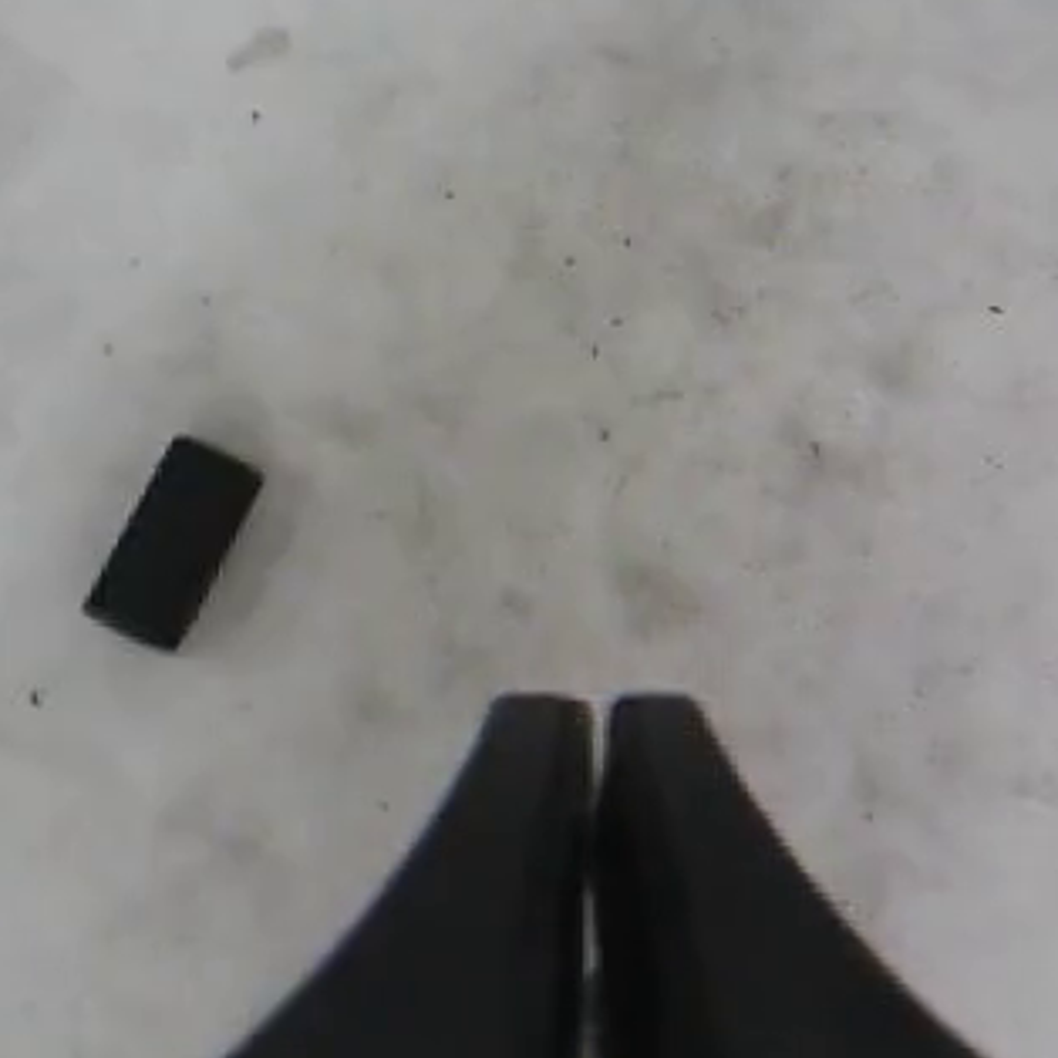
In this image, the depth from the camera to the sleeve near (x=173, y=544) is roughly 29 cm.
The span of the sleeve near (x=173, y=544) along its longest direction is 4 cm.
